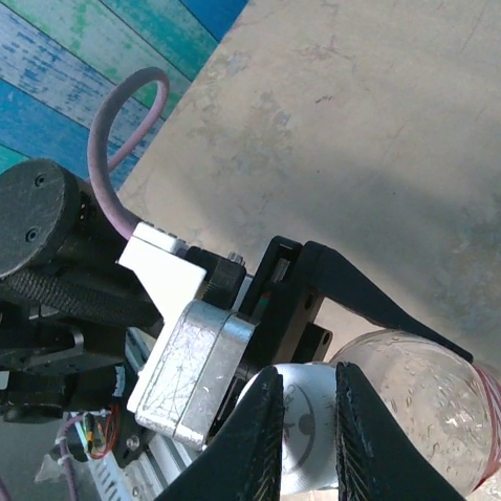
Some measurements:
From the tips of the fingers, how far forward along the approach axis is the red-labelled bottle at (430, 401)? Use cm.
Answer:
roughly 4.2 cm
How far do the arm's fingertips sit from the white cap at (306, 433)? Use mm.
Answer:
roughly 11 mm
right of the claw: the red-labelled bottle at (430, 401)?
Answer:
yes
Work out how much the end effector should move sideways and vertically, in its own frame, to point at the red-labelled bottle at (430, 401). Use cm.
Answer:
right: 4.6 cm; down: 5.2 cm
